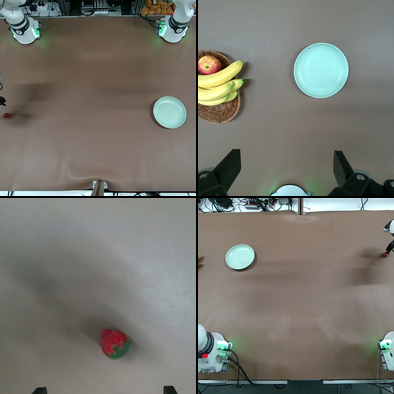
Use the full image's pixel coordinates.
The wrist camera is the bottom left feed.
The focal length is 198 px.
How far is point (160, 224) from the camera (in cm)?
20.5
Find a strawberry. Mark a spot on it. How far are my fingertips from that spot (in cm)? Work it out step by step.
Where the fingertips would meet: pixel (106, 393), depth ≈ 16.4 cm
Strawberry: pixel (114, 344), depth ≈ 21.1 cm
Forward = object depth - fingertip depth = 21.1 - 16.4 = 4.7 cm
Right of the fingertips ≈ 0.6 cm
Down from the fingertips ≈ -3.5 cm
Straight-line distance = √(forward² + right² + down²) = √(4.7² + 0.6² + (-3.5)²) = 5.9 cm
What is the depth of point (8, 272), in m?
0.216
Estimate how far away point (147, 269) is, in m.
0.214
